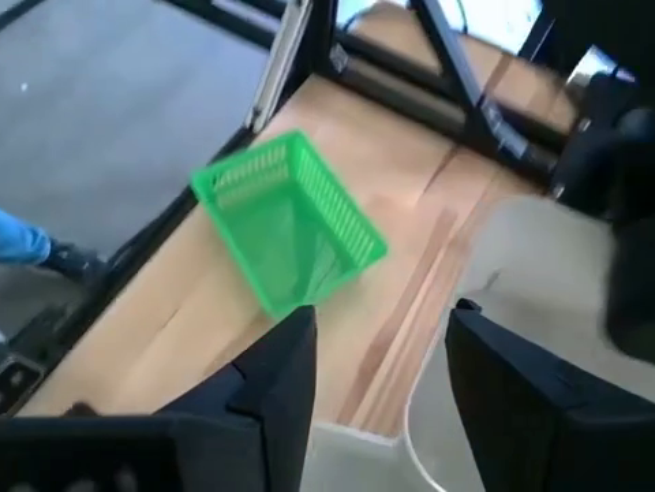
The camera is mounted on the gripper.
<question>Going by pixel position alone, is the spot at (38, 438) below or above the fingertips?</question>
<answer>Below.</answer>
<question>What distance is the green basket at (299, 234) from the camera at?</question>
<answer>428 mm.</answer>
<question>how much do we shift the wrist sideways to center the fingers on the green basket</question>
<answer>Left: 53 mm.</answer>
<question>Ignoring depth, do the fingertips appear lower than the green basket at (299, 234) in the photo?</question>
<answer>Yes.</answer>
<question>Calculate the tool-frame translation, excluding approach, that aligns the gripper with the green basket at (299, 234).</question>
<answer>Left: 53 mm; down: 83 mm.</answer>
